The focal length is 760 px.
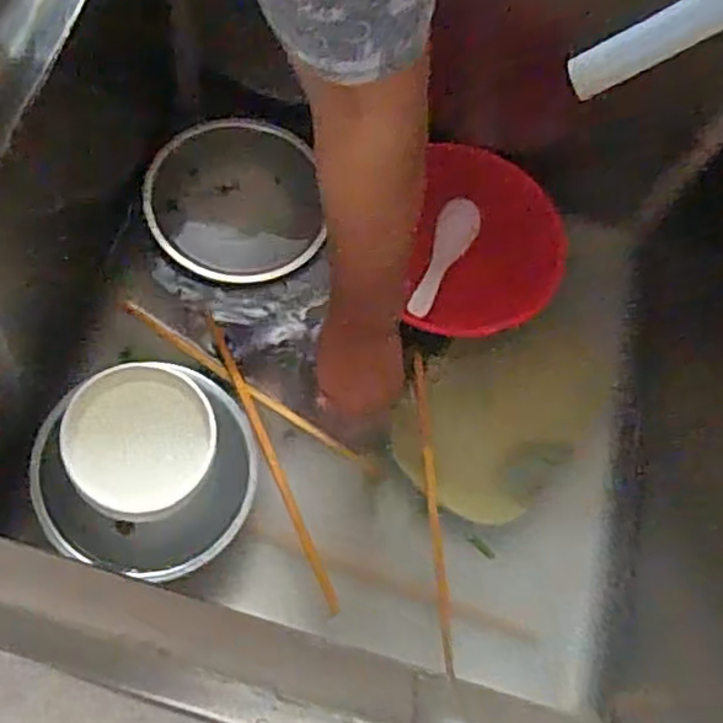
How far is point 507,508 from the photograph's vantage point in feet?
2.202

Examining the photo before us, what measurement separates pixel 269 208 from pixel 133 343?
17.1cm

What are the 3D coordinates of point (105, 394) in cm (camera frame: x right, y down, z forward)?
(-19.8, 2.4, 55.1)

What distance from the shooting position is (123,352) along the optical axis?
0.622m

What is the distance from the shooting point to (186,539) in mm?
548

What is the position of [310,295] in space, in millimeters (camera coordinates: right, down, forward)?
(-50, -57, 641)

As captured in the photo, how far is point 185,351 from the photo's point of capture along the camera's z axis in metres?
0.627

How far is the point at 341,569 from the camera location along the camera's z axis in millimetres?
605

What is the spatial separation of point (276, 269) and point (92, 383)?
0.188 metres

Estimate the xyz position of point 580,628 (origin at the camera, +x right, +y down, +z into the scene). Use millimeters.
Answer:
(156, 199, 603)

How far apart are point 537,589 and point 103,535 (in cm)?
33.9

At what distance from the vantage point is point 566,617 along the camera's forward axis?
24.04 inches

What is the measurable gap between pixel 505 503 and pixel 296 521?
19.5 cm

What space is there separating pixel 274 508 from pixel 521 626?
0.211 meters

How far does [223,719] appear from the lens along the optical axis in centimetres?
29.5

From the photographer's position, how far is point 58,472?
0.544m

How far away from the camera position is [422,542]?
0.603 meters
